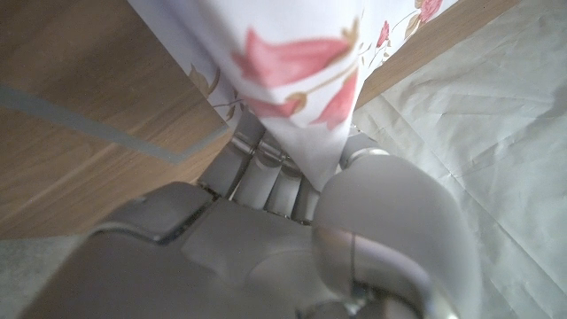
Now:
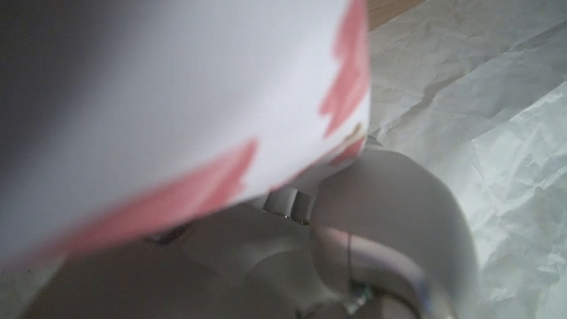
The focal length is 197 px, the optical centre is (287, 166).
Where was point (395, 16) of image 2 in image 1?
[494, 19]
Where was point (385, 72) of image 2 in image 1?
[493, 80]
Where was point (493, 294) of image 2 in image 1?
out of view
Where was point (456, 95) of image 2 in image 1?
out of view
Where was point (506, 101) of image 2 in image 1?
out of view
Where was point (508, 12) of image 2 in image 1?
out of view
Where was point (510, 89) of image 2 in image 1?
out of view
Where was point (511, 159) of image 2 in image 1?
out of view
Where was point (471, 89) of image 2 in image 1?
out of view
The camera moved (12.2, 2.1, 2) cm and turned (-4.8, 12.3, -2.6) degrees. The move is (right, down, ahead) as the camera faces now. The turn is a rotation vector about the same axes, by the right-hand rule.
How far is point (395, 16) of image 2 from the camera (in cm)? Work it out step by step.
In image 1: (494, 19)
Lens distortion: small, but non-square pixels can throw off triangulation
Depth by eye ≈ 55.7 cm
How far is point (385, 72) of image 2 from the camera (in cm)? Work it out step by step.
In image 1: (493, 80)
Lens distortion: small, but non-square pixels can throw off triangulation
Depth by eye ≈ 50.9 cm
